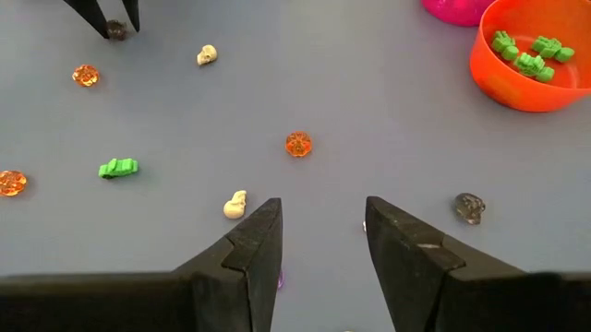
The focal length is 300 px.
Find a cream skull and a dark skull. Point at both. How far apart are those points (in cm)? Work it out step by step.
Cream skull: pixel (236, 203), depth ≈ 24.0 cm
Dark skull: pixel (469, 207), depth ≈ 22.8 cm
Offset across the image ≈ 18.0 cm
Depth offset = 24.0 − 22.8 = 1.2 cm
Straight-line distance = √(offset across the image² + depth offset²) = √(18.0² + 1.2²) = 18.0 cm
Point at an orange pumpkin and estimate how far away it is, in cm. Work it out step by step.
Position in the image: (299, 144)
Edges: (285, 144), (311, 144)
Size in the image = 311 − 285 = 26 px
True size ≈ 2.3 cm
Depth = focal length × true size / size in the image = 300 × 2.3 / 26 = 26.5 cm
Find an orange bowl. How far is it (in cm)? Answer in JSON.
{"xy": [488, 75], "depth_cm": 26.6}
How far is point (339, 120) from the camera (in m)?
0.281
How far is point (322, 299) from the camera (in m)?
0.216
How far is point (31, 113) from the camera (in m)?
0.306
